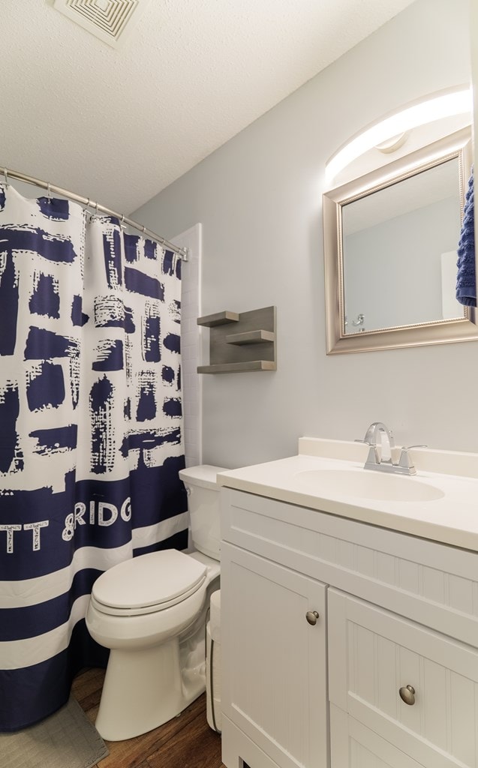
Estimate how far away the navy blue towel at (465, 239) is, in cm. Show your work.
Edges: (471, 169), (471, 308)
Real size ≈ 35.6 cm
Apparent size = 308 - 169 = 139 px
Focal length ≈ 370 px
Distance = focal length × real size / apparent size = 370 × 35.6 / 139 = 94.8 cm
